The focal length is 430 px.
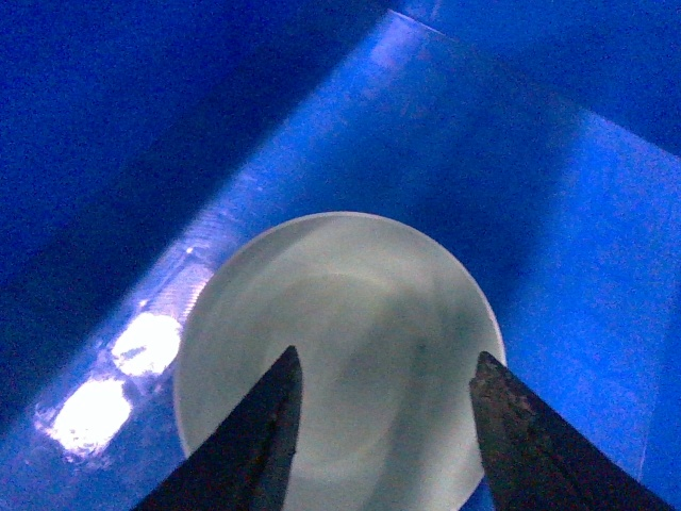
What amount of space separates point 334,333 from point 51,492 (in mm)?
127

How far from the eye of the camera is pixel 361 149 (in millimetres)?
264

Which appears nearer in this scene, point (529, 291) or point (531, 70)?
point (529, 291)

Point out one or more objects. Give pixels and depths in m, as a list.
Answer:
- bowl [331,352]: 0.194 m

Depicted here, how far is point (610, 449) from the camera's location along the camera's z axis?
21.8 centimetres

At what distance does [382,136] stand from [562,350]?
16.3cm

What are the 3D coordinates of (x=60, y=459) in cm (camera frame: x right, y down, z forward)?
(-11.7, 7.8, 17.2)

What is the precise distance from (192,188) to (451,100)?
0.594 ft

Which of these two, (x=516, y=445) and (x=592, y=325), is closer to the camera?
(x=516, y=445)

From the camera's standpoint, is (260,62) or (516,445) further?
(260,62)

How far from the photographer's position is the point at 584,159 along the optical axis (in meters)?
0.29

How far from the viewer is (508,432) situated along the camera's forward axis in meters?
0.08

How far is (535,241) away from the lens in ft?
0.83

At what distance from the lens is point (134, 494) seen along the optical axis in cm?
17.2

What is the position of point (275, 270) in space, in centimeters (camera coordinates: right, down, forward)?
(-3.3, 0.2, 18.7)

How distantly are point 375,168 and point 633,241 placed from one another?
0.541ft

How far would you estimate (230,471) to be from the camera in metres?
0.07

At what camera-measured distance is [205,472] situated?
0.07 meters
